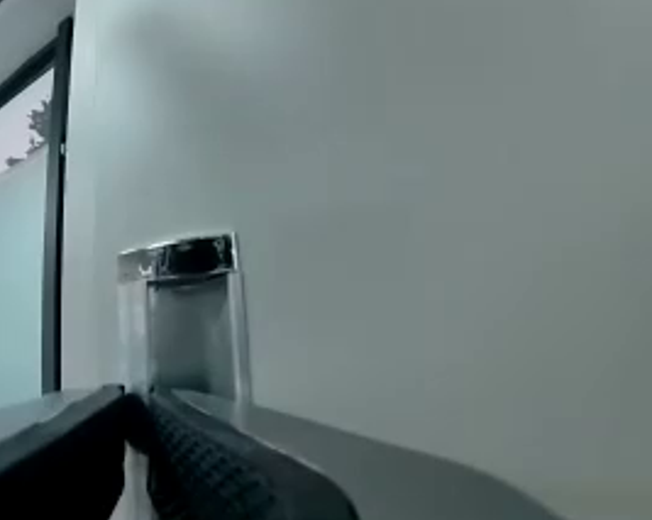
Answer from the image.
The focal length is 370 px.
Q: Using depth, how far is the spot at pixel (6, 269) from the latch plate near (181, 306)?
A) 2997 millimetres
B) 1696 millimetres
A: B
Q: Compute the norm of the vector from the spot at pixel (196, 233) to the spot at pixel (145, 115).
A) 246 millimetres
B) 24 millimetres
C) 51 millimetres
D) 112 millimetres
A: C
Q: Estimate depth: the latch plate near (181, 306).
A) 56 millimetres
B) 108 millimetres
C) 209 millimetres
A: B
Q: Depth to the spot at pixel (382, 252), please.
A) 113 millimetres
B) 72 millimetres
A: A
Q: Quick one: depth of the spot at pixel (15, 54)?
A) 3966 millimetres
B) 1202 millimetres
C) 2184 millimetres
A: B
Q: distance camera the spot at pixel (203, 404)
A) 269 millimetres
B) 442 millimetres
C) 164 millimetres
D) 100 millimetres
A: D
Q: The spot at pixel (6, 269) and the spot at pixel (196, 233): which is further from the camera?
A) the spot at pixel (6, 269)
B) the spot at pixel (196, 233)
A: A
